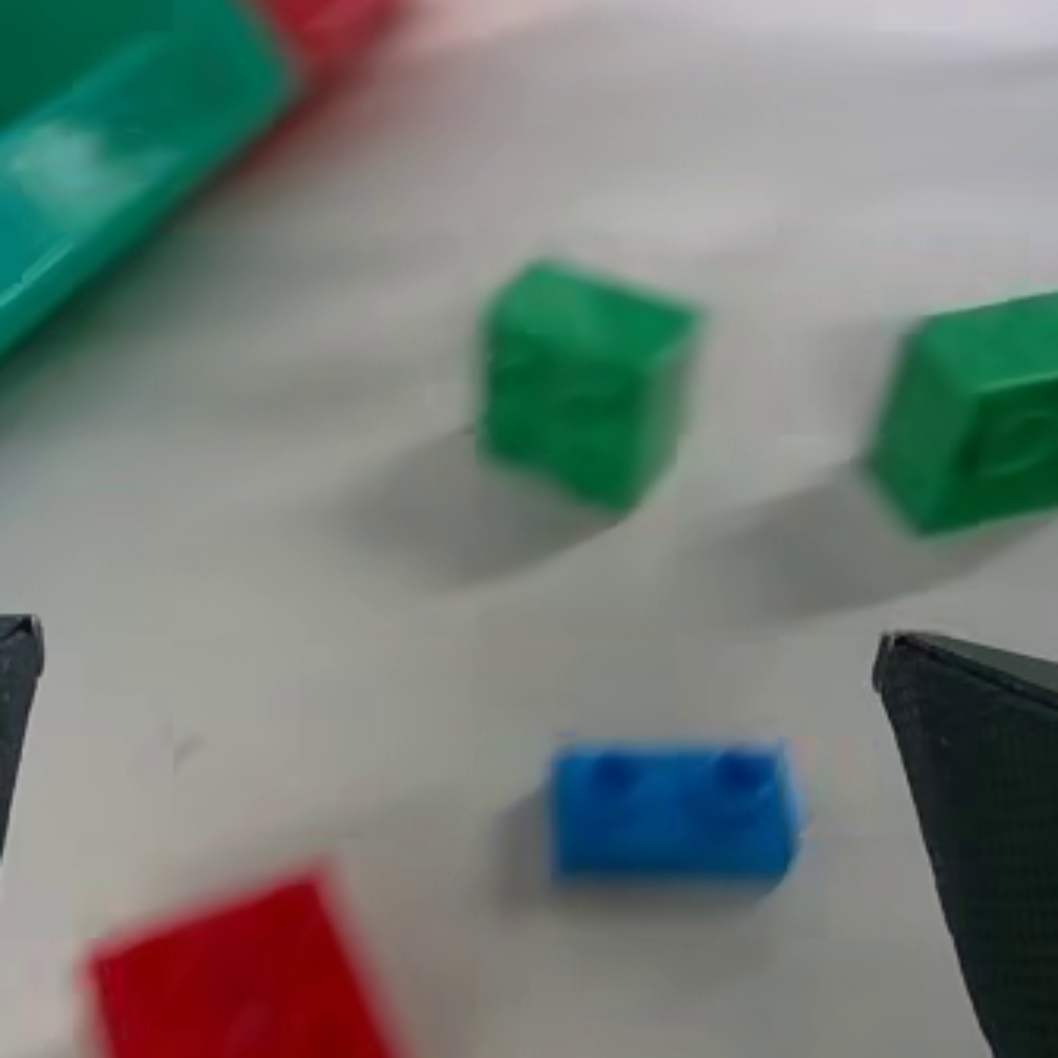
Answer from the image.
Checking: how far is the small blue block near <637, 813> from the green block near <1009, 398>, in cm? 8.8
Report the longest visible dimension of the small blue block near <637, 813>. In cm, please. 3.1
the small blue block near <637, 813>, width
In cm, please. 1.7
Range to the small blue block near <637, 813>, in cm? 16.4
